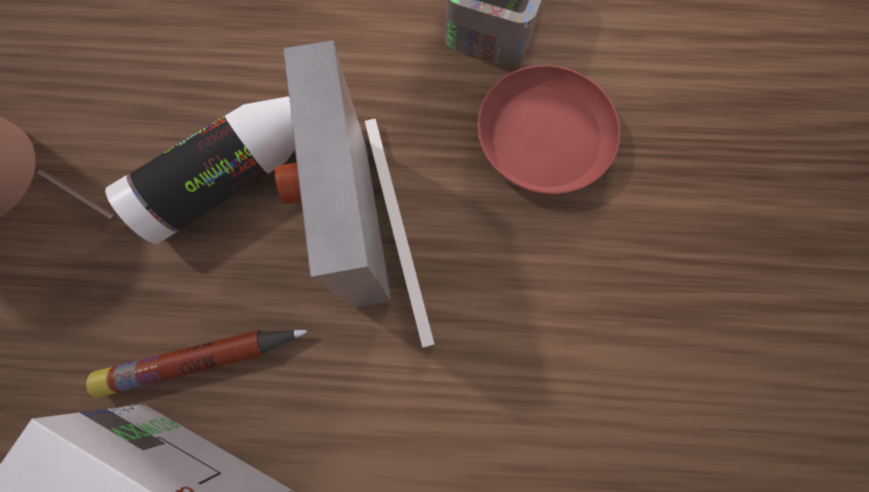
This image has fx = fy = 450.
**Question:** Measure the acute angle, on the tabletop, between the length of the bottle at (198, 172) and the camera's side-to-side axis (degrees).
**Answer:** 36 deg

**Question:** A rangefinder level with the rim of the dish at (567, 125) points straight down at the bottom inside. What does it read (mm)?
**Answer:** 13 mm

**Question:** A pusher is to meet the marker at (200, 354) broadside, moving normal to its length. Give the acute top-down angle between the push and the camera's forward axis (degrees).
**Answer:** 14 deg

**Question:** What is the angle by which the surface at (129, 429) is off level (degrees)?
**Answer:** 90 deg

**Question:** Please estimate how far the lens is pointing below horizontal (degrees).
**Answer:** 75 deg

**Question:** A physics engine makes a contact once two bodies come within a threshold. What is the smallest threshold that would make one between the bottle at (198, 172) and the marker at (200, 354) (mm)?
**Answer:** 75 mm

